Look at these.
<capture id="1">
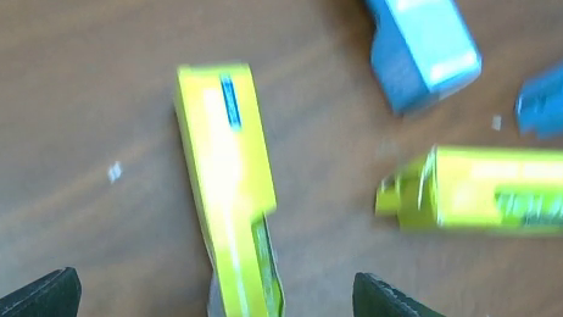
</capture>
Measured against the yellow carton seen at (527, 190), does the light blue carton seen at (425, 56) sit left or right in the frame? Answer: Left.
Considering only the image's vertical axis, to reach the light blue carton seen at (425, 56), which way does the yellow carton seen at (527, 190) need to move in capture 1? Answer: Up.
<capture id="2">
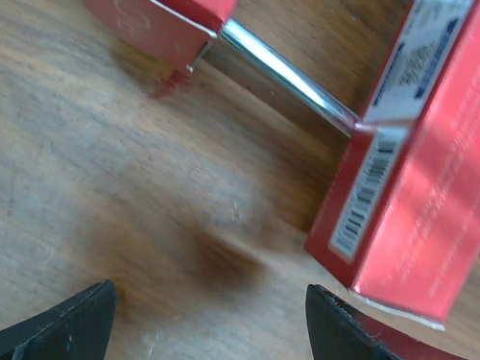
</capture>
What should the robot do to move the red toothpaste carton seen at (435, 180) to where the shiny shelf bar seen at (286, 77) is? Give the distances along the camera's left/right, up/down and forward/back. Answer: Left 39 mm / up 44 mm / forward 33 mm.
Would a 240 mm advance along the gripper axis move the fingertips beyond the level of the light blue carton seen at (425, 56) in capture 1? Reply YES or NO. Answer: YES.
